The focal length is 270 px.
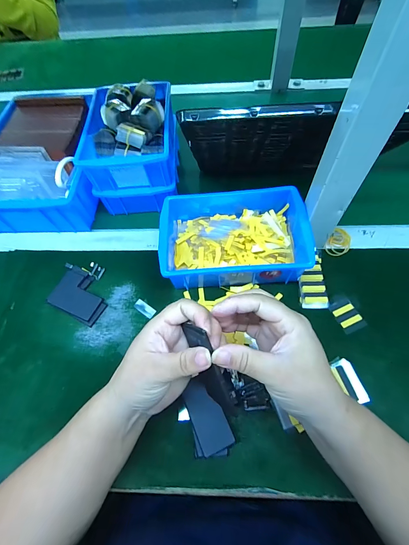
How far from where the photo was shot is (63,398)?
344 mm

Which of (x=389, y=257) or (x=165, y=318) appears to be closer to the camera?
(x=165, y=318)

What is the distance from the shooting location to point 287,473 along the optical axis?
11.62 inches

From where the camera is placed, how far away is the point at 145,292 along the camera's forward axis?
40.5 cm

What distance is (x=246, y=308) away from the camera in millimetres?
227

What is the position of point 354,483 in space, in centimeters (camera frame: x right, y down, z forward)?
(12.5, 17.4, 23.2)

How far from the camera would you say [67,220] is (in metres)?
0.433

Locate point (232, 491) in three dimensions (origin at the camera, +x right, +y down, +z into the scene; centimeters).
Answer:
(3.0, 22.6, 29.3)

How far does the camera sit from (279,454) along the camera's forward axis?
30.3 centimetres

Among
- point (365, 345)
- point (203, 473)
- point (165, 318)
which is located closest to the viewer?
point (165, 318)

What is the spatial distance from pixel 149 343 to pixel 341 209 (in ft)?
0.912

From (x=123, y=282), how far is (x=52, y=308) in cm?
10.4

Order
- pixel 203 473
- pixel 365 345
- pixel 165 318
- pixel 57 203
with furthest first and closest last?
pixel 57 203
pixel 365 345
pixel 203 473
pixel 165 318

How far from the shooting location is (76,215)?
420 millimetres

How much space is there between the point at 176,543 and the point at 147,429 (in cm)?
10.6

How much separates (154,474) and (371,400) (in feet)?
0.845

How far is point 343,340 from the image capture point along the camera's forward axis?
352 mm

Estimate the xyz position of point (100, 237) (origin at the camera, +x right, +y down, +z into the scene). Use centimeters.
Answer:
(-17.7, -6.1, 45.6)

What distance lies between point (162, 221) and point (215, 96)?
16.67 inches

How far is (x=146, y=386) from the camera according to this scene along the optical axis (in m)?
0.224

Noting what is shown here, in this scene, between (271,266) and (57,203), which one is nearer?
(271,266)

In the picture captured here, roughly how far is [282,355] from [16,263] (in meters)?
0.433

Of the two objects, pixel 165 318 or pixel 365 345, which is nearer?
pixel 165 318
